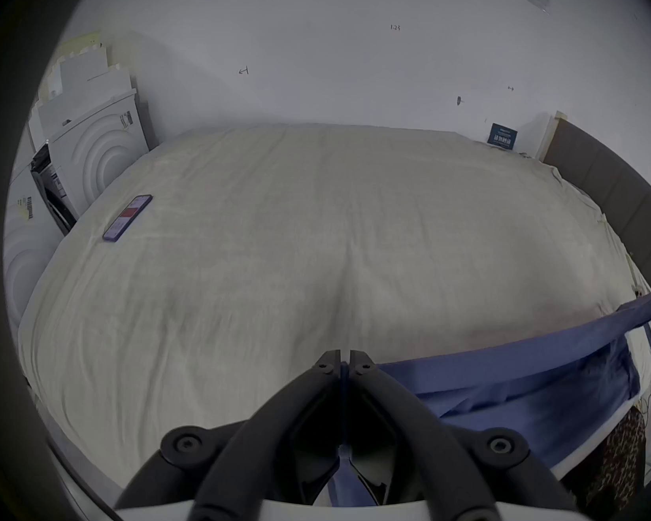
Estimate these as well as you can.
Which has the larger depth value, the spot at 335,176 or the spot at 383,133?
The spot at 383,133.
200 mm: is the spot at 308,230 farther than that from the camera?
Yes.
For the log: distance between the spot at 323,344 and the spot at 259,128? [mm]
892 mm.
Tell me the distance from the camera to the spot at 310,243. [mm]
346 mm.
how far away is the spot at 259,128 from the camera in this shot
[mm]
802 mm.
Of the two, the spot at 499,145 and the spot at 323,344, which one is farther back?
The spot at 499,145.
